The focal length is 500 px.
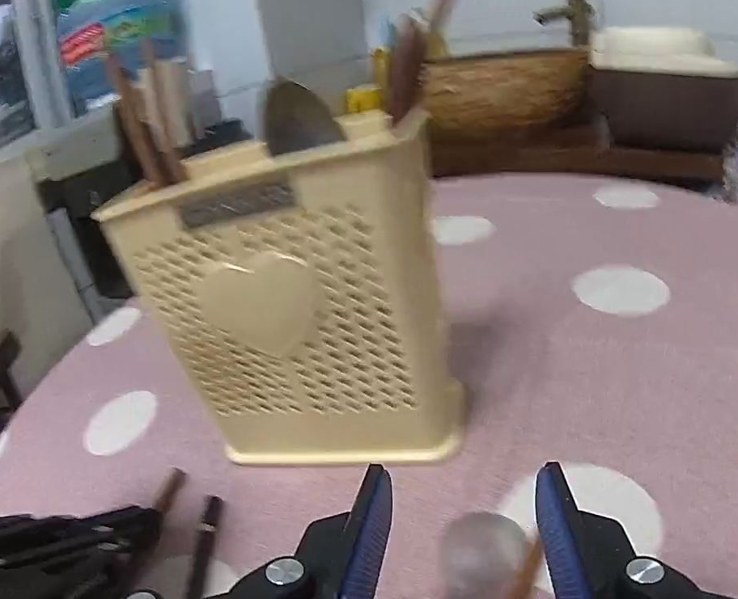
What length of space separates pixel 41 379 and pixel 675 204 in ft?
4.017

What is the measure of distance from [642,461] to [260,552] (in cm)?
18.5

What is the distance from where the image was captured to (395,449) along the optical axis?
0.779ft

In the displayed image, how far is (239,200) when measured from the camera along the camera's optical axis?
179mm

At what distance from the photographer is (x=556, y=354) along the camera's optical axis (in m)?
0.281

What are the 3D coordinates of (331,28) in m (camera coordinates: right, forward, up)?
(-0.114, 1.056, 0.639)

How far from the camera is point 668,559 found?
5.89 inches

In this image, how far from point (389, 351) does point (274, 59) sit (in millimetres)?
902

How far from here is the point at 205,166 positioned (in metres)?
0.248

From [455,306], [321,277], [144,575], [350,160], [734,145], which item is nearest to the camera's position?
[350,160]

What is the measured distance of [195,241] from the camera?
192 millimetres

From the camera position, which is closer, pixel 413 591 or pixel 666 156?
pixel 413 591

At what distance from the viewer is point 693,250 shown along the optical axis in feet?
1.146

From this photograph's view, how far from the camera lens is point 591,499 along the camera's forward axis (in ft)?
0.616

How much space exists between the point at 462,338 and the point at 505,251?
12.8 centimetres

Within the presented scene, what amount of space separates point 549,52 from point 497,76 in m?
0.283

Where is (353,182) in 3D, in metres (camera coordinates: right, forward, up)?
(-0.006, 0.166, 0.040)

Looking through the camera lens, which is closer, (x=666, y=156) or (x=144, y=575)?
(x=144, y=575)

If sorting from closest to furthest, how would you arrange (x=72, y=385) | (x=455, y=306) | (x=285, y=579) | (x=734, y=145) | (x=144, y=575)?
(x=285, y=579), (x=144, y=575), (x=455, y=306), (x=72, y=385), (x=734, y=145)

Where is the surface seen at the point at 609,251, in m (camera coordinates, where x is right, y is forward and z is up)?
(0.197, 0.377, 0.043)

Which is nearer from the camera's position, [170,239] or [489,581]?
[489,581]

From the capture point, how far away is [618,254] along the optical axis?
37.1 centimetres

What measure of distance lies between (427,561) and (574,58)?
797 millimetres
